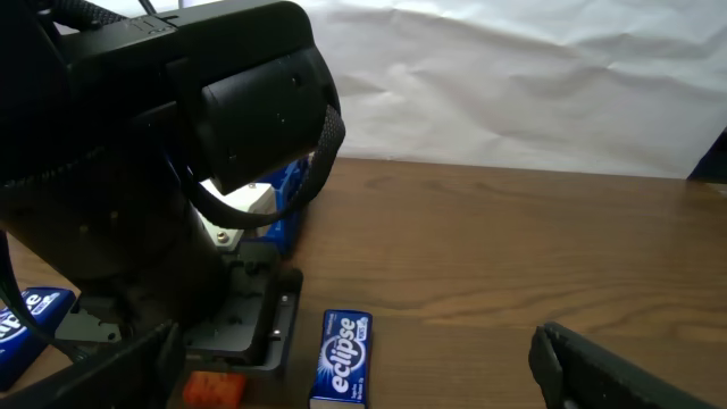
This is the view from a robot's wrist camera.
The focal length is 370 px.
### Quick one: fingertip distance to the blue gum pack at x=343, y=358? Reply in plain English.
Distance from the claw tips to the blue gum pack at x=343, y=358 is estimated at 17.7 cm.

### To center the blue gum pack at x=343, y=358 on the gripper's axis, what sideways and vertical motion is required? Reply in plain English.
In the tool frame, pointing the fingers straight at the blue gum pack at x=343, y=358 calls for a shift of 1.5 cm to the left and 14.2 cm down.

